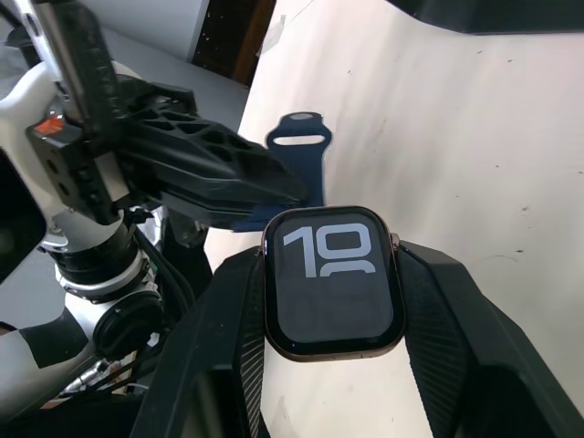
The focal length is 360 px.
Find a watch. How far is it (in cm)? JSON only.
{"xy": [332, 279], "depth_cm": 8.8}
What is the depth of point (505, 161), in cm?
14.0
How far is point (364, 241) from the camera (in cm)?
9.2
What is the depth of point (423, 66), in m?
0.208
